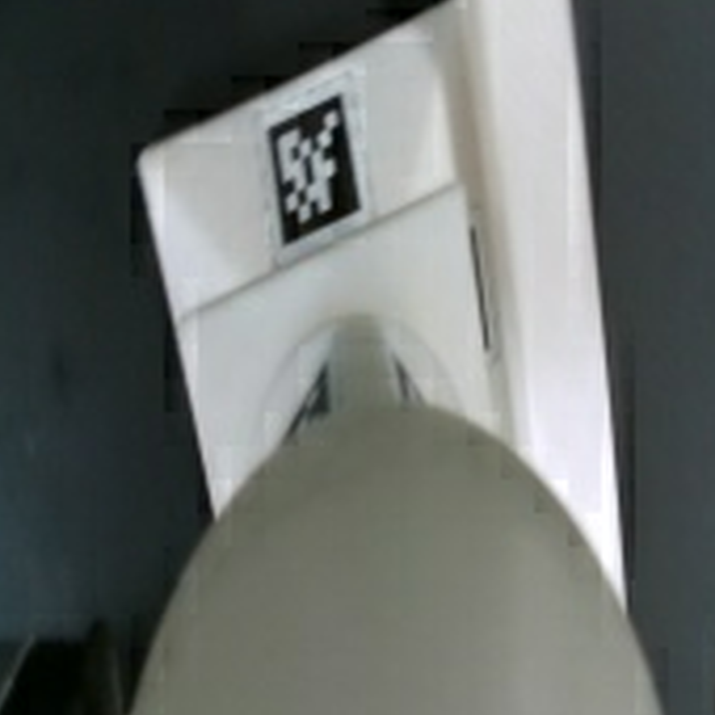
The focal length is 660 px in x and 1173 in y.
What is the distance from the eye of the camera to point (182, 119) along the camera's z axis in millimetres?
178

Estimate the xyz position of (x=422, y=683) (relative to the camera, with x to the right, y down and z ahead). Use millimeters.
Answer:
(6, 18, 65)

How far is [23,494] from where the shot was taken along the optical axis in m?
0.192

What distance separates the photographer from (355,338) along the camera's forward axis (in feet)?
0.412

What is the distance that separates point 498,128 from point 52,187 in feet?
0.383

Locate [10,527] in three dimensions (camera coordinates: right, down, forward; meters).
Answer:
(-0.099, 0.027, 0.193)

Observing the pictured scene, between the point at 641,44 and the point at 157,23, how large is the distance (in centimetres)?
13.2

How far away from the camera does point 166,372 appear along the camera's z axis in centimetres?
18.9

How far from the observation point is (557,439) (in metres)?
0.170

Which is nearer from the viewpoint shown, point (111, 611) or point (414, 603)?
point (414, 603)

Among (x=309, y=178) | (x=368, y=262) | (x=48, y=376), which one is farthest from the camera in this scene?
(x=48, y=376)

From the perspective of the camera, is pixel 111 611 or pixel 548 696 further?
pixel 111 611

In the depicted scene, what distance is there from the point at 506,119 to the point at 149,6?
0.093m

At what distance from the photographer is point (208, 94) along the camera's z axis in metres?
0.178

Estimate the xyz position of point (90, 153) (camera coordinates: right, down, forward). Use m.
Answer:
(-0.071, -0.031, 0.178)

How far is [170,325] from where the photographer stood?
187 mm

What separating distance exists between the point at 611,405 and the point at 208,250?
12.2 centimetres

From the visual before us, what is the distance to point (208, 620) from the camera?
0.070 m

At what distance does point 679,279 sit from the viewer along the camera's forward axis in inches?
7.73

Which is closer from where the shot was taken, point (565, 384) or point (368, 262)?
point (368, 262)

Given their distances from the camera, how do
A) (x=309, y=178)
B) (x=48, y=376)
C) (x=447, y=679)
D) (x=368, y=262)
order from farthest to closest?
(x=48, y=376) → (x=309, y=178) → (x=368, y=262) → (x=447, y=679)

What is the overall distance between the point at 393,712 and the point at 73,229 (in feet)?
0.480
